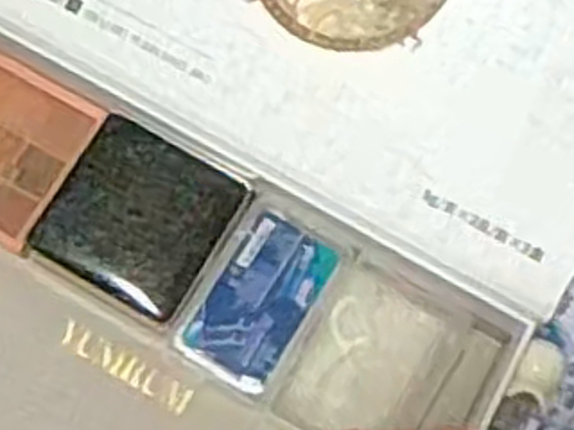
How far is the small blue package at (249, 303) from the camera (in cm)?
47.2
